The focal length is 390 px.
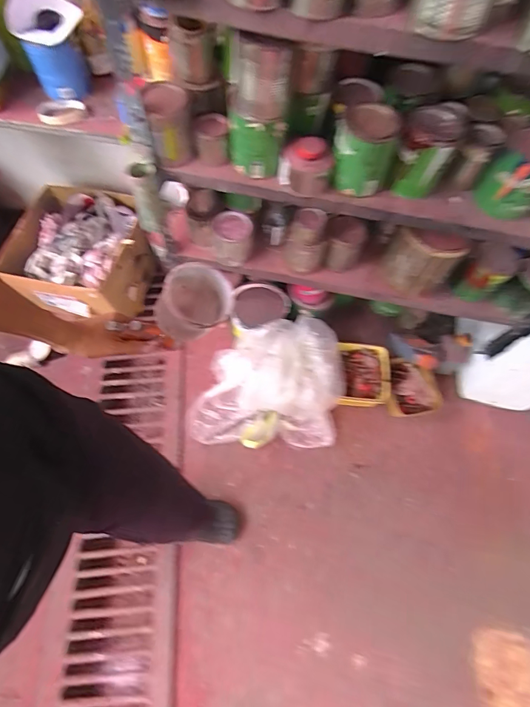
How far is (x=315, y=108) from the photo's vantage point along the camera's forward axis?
2.183 feet

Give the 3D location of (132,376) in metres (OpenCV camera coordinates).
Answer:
(-0.450, 0.062, 1.342)

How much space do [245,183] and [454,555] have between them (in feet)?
3.858

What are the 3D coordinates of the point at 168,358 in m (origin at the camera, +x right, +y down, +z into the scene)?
(-0.334, 0.002, 1.360)

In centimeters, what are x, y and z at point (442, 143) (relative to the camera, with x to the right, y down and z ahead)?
(30.2, -36.3, 62.2)

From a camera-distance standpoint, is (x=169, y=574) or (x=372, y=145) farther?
(x=169, y=574)

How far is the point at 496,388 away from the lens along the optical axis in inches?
46.95

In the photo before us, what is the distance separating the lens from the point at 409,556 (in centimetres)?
116.6

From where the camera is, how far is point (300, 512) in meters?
1.199

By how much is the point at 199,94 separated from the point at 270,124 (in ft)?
0.543

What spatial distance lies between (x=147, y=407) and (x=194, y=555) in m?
0.462

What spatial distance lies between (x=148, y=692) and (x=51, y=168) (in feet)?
5.172

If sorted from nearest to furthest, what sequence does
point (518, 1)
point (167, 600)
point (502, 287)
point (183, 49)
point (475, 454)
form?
point (518, 1)
point (183, 49)
point (502, 287)
point (167, 600)
point (475, 454)

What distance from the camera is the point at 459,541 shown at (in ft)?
3.912

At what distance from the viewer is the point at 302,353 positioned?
46.08 inches

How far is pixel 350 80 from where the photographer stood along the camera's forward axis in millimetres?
708

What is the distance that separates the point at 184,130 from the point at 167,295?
1.268ft

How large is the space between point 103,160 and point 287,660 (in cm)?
154.3

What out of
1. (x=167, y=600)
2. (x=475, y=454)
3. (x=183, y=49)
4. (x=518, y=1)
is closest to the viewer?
(x=518, y=1)

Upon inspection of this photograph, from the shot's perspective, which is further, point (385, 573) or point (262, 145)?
point (385, 573)

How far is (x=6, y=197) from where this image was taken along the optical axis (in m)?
1.438

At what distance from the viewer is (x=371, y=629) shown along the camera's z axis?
43.45 inches
